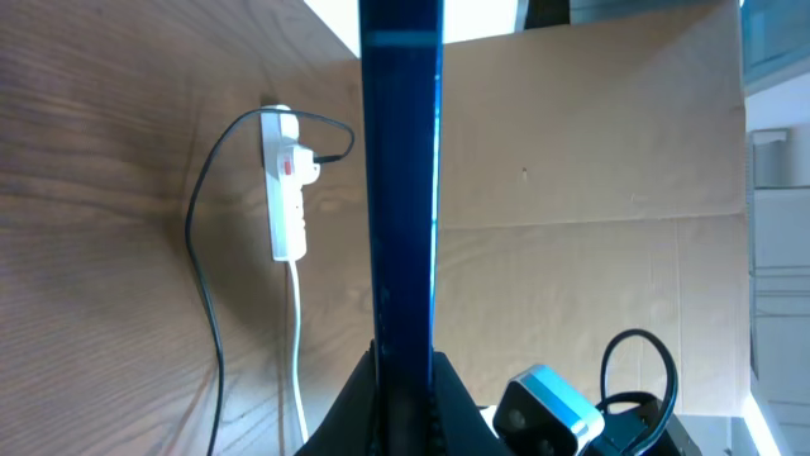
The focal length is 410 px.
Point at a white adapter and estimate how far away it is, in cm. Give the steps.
Location: (291, 166)
Edge pixels: (287, 114), (300, 257)
Span in the image = sqrt((300 - 287)**2 + (257 - 114)**2) = 144 px
True span ~ 19.5 cm
Distance = focal length * true span / span in the image = 410 * 19.5 / 144 = 55.5 cm
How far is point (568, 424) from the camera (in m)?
0.180
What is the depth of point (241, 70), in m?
0.501
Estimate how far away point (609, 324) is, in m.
0.865
